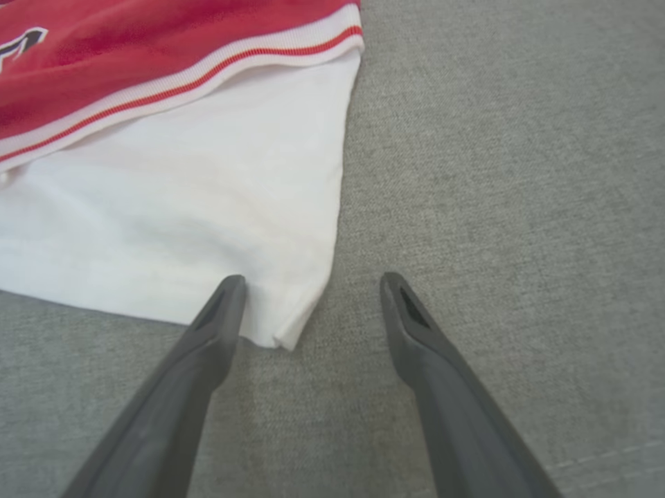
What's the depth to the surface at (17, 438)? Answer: 9.6 cm
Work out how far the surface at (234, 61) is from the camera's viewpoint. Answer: 14.4 cm
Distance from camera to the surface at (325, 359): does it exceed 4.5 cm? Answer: Yes
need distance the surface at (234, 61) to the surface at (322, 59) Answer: 3.6 cm
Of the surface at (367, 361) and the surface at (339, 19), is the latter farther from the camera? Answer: Yes
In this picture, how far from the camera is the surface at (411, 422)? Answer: 9.4 cm
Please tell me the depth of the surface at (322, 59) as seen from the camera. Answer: 14.4 cm
